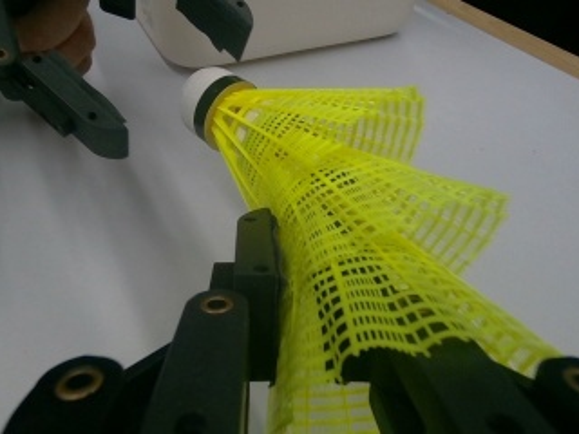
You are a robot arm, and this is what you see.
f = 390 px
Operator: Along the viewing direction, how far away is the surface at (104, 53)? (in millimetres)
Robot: 309 millimetres
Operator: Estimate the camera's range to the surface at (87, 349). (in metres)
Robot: 0.156 metres
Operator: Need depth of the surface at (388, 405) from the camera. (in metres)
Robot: 0.066 metres
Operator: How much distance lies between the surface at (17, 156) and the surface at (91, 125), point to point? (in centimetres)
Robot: 13.9 centimetres
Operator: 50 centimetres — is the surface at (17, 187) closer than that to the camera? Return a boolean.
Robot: True
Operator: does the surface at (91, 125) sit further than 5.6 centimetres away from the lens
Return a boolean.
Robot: True
